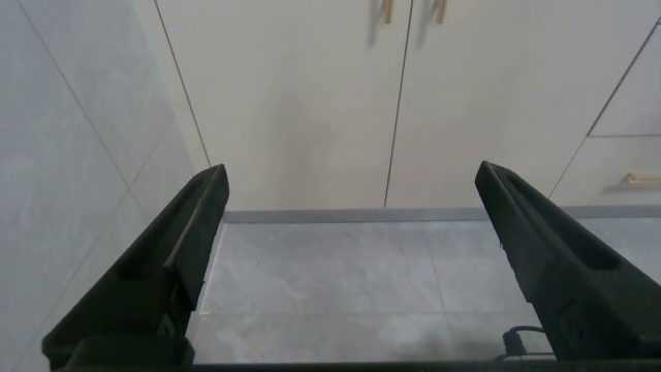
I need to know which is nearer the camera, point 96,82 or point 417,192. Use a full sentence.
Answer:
When point 96,82 and point 417,192 are compared by distance to the camera, the closer is point 96,82.
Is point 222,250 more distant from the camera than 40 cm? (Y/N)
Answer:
Y
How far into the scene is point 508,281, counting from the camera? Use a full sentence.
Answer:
Measured from the camera, point 508,281 is 82.8 cm away.
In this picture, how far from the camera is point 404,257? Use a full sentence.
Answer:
Point 404,257 lies at roughly 88.3 cm from the camera.
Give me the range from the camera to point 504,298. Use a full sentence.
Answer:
The range from the camera to point 504,298 is 79.5 cm.
